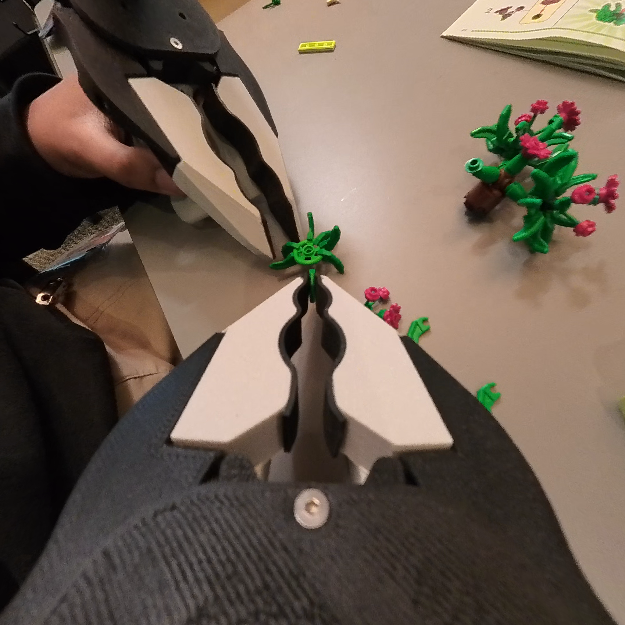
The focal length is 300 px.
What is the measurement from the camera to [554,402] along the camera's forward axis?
0.127m

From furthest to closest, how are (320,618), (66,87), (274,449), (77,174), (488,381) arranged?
1. (77,174)
2. (66,87)
3. (488,381)
4. (274,449)
5. (320,618)

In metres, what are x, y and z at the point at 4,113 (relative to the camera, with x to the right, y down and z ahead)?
(-0.187, -0.122, 0.177)

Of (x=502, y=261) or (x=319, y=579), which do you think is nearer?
(x=319, y=579)

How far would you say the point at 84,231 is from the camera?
46.7 cm

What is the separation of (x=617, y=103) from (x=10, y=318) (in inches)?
15.53

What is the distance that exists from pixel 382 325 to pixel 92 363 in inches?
7.76

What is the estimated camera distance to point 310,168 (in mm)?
205

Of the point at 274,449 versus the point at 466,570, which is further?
the point at 274,449

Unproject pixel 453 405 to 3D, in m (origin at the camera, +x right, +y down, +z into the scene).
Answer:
(0.034, 0.022, 0.073)

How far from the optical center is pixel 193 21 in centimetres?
15.5

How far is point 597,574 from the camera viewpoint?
0.353 feet

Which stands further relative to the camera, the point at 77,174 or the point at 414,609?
the point at 77,174

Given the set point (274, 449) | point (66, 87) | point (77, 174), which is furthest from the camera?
point (77, 174)

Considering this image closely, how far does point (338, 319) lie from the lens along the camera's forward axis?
102 mm

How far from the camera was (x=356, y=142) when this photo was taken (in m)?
0.202

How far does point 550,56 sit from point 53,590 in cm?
31.0

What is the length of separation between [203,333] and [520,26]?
0.286 meters

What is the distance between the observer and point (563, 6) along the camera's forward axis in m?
0.181

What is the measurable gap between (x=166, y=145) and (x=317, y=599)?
0.530ft

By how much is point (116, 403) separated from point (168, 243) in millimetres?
116

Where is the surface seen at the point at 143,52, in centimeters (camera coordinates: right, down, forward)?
(-7.8, -12.1, 13.5)

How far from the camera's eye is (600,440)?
0.119m
